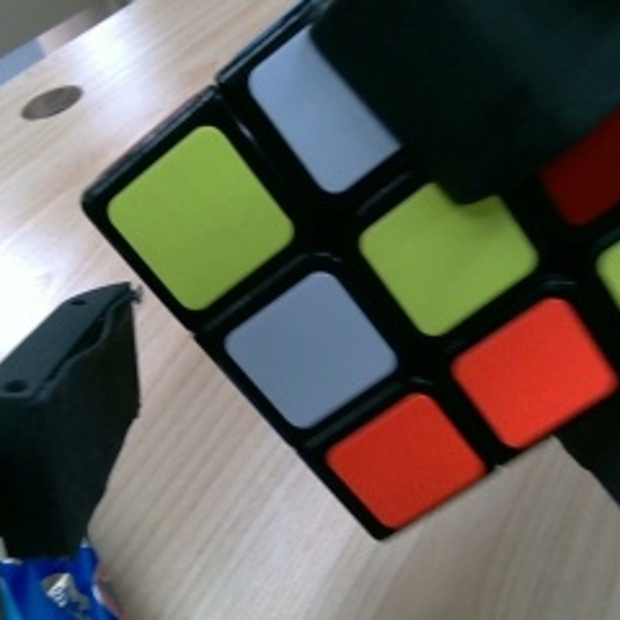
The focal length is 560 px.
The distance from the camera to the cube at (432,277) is 8 cm.
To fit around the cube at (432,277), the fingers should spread 2 cm.
